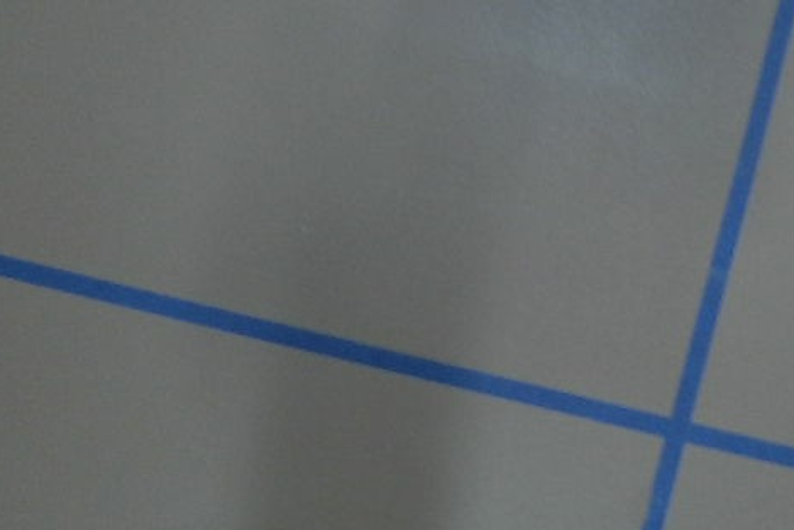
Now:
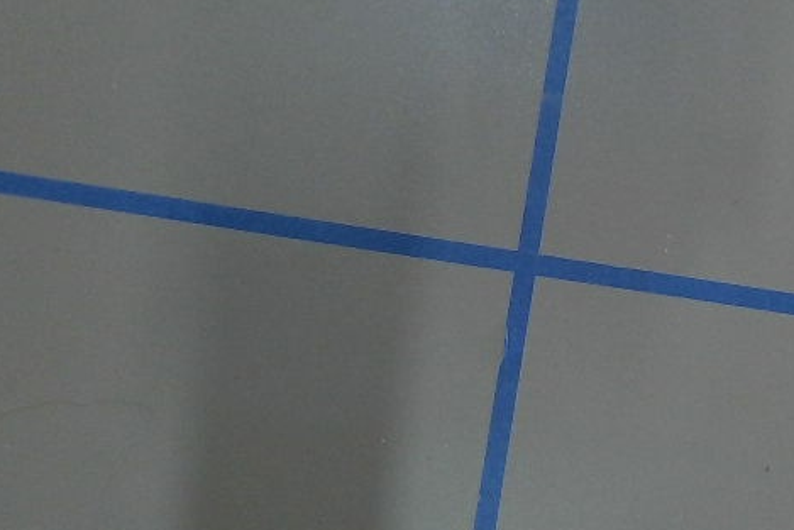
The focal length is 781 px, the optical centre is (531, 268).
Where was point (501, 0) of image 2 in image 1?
[678, 175]
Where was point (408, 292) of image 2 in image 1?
[563, 447]
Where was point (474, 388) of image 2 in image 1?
out of view
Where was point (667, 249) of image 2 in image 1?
out of view
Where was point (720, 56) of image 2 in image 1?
out of view
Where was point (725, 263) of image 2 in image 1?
out of view
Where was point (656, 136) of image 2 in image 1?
out of view
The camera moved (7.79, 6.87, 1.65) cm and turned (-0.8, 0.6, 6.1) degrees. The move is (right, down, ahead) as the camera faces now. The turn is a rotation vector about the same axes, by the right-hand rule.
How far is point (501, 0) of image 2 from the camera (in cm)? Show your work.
Same point in image 1: (678, 175)
Lens distortion: small
Corrected for the turn = (678, 175) rotated by (0.8, -0.6, -6.1) degrees = (659, 149)
Disparity in x = 659 - 501 = 158 px
Pixels from centre = 659 - 531 = 128 px
Depth = (focal length * move right - pixels from centre * move ahead) / disparity = (781 * 7.79 - 128 * 1.65) / 158 = (6083.99 - 211.2) / 158 = 5872.79 / 158 = 37.2 cm
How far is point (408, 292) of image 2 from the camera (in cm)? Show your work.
Same point in image 1: (563, 447)
Lens distortion: small
Corrected for the turn = (563, 447) rotated by (0.8, -0.6, -6.1) degrees = (573, 432)
Disparity in x = 573 - 408 = 165 px
Pixels from centre = 573 - 531 = 42 px
Depth = (focal length * move right - pixels from centre * move ahead) / disparity = (781 * 7.79 - 42 * 1.65) / 165 = (6083.99 - 69.3) / 165 = 6014.69 / 165 = 36.5 cm
